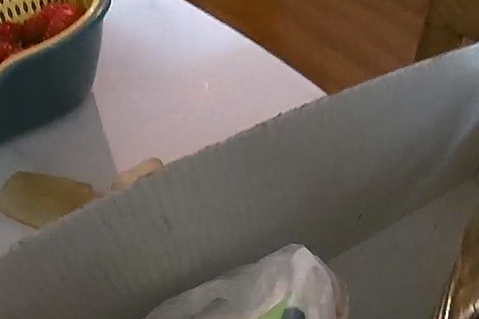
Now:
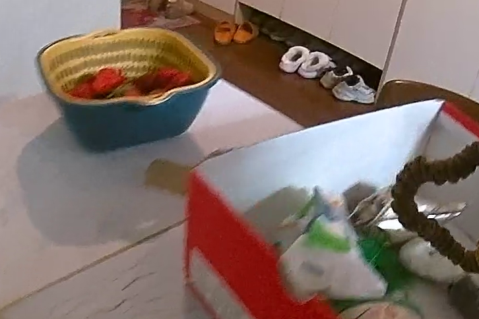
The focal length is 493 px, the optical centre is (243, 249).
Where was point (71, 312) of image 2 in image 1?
out of view
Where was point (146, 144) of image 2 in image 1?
[23, 134]
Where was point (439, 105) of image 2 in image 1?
out of view
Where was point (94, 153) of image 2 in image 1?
out of view
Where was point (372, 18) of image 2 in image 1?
out of view
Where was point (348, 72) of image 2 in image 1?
out of view
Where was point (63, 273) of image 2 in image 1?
out of view
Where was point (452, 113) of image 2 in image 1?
out of view
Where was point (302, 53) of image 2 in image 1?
out of view
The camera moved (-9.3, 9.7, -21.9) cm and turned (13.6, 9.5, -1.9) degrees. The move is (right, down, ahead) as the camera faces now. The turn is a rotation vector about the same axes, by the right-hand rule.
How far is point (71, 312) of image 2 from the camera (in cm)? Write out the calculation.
Match in image 1: out of view, so can't triangulate
Depth by eye ≈ 35.0 cm
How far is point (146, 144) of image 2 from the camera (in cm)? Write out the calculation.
Match in image 1: (23, 134)
Lens distortion: too large to triangulate
Depth by eye ≈ 50.1 cm
